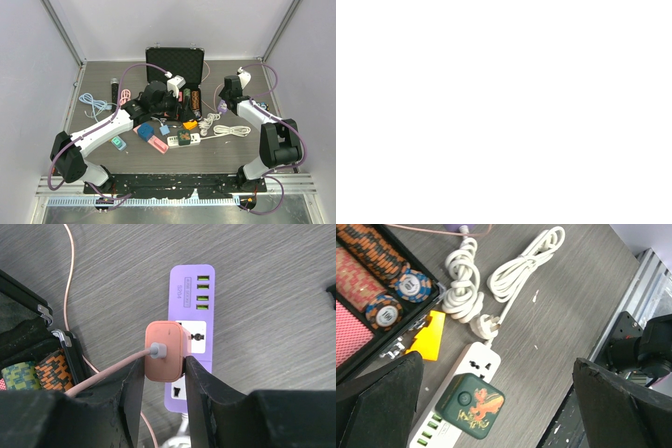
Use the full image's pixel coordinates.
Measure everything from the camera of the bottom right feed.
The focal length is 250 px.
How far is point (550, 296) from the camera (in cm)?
45.3
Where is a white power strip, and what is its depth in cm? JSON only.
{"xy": [475, 359], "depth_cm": 33.9}
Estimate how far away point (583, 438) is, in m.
0.43
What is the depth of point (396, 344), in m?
0.30
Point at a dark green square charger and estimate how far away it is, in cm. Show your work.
Location: (469, 407)
Edge pixels: (456, 427), (484, 381)
Size in the image = sqrt((484 - 456)^2 + (427 - 381)^2) = 54 px
True size ≈ 5.5 cm
Distance from the camera = focal length * true size / size in the image = 250 * 5.5 / 54 = 25.5 cm
